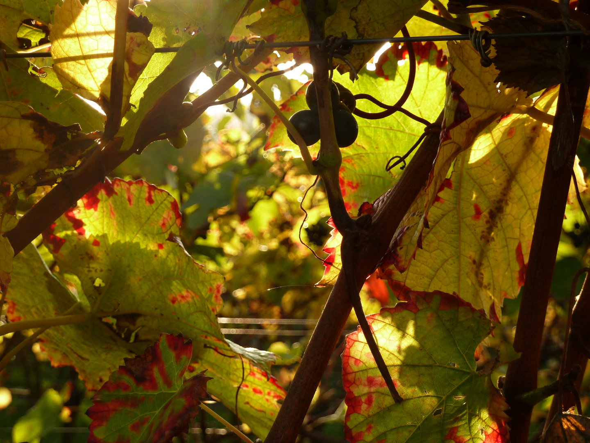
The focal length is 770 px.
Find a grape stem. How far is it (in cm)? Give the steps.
Location: (282, 120)
Edges: (237, 67), (317, 174)
Size in pixels = sqrt((317 - 237)^2 + (174 - 67)^2) = 134 px
Real size ≈ 6.1 cm
Distance = focal length * real size / size in pixels = 770 * 6.1 / 134 = 35.1 cm
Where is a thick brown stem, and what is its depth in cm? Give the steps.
Location: (103, 166)
Edges: (9, 240), (264, 54)
Size in pixels = sqrt((264 - 9)^2 + (240 - 54)^2) = 316 px
Real size ≈ 15.1 cm
Distance = focal length * real size / size in pixels = 770 * 15.1 / 316 = 36.8 cm
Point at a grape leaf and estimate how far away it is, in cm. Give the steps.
Location: (125, 285)
Edges: (45, 238), (283, 394)
Size in pixels = sqrt((283 - 45)^2 + (394 - 238)^2) = 285 px
Real size ≈ 16.3 cm
Distance = focal length * real size / size in pixels = 770 * 16.3 / 285 = 44.0 cm
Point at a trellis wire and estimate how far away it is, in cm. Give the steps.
Location: (368, 42)
Edges: (9, 54), (583, 33)
Size in pixels = sqrt((583 - 9)^2 + (54 - 33)^2) = 574 px
Real size ≈ 25.5 cm
Distance = focal length * real size / size in pixels = 770 * 25.5 / 574 = 34.2 cm
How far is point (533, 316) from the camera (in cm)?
35.4
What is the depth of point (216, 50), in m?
0.344
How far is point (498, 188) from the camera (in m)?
0.413
